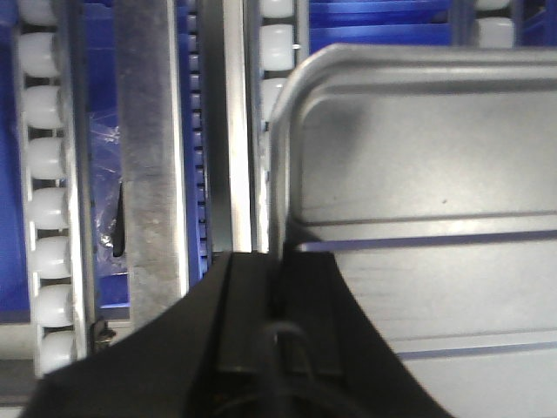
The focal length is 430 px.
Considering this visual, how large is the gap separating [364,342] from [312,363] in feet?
0.037

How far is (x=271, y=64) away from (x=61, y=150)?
0.156 metres

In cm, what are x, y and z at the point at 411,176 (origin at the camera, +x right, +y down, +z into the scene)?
(4.3, -0.4, 12.9)

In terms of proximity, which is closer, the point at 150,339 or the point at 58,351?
the point at 150,339

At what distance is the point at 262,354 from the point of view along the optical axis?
0.253ft

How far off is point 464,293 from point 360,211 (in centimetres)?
4.4

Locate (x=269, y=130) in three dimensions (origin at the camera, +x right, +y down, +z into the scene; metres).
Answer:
(0.000, -0.017, 0.122)

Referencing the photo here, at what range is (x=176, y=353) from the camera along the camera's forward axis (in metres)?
0.068

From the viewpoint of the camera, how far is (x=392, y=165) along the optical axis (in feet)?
0.422

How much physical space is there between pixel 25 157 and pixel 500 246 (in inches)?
11.45

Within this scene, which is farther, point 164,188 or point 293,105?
point 164,188

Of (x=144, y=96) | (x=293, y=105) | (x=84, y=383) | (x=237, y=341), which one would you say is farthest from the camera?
(x=144, y=96)

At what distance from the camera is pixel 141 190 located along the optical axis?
10.40 inches

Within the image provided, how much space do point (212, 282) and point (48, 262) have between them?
9.61 inches

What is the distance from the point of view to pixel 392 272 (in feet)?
0.442

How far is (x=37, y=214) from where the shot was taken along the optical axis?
0.968ft

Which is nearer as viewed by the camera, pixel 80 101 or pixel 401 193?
pixel 401 193

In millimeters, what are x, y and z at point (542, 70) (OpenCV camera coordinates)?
(76, -33, 119)

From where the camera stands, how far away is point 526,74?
0.120 m

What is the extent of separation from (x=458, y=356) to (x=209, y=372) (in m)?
0.105

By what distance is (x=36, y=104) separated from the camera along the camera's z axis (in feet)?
0.960

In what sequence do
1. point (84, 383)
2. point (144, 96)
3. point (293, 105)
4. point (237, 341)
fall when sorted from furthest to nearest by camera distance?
point (144, 96) > point (293, 105) > point (237, 341) > point (84, 383)

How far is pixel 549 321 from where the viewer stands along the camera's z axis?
0.472 feet
